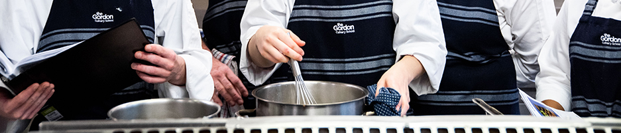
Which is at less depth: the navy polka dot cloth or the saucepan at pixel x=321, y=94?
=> the navy polka dot cloth
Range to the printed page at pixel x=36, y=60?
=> 42.6 in
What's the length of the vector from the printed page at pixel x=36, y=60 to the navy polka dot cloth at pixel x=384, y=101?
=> 28.9 in
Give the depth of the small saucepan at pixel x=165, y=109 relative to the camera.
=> 41.1 in
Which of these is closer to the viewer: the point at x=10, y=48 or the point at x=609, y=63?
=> the point at x=10, y=48
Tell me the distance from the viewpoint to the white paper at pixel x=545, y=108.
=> 43.7 in
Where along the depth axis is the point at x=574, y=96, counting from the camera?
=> 63.0 in
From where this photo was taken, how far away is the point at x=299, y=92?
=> 47.5 in
